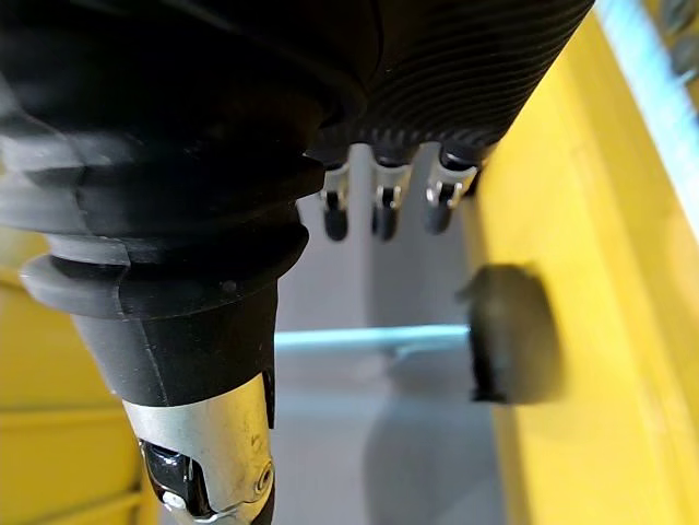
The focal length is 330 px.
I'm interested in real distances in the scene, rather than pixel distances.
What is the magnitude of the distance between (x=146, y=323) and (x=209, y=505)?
0.07m

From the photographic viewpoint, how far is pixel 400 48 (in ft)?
0.22

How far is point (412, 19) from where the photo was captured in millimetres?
62

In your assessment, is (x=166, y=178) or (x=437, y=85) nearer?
(x=166, y=178)

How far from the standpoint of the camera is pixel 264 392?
0.320ft

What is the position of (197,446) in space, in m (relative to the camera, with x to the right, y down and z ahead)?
(-0.040, 0.046, 0.091)

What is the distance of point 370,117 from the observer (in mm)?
90

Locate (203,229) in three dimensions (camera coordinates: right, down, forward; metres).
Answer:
(-0.024, -0.008, 0.058)

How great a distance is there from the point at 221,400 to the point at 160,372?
18 mm

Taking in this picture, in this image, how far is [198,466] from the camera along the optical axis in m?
0.09

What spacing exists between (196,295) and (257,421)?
0.175ft

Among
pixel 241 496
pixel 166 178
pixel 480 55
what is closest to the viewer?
pixel 166 178

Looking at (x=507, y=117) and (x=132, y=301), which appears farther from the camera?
(x=507, y=117)

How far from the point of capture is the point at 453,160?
0.435ft

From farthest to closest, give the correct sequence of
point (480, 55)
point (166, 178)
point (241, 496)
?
point (241, 496)
point (480, 55)
point (166, 178)

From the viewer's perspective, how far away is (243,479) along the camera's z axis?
0.336 ft

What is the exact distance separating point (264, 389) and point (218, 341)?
0.03m

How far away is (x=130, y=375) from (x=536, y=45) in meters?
0.12

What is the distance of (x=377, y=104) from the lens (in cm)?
8.6

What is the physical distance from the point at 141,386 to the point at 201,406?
1.5cm

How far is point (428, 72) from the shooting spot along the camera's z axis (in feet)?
0.25

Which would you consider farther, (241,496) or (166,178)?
(241,496)

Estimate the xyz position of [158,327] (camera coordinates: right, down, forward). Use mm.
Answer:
(-39, 11, 70)
